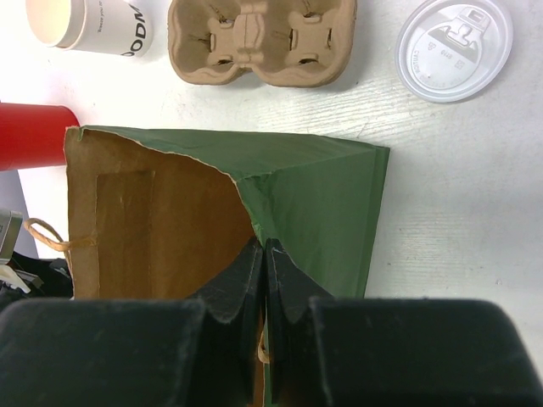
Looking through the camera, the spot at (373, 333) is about 3 centimetres away.
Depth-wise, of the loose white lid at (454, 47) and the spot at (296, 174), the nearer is the spot at (296, 174).
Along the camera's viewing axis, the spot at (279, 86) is 34 centimetres out.
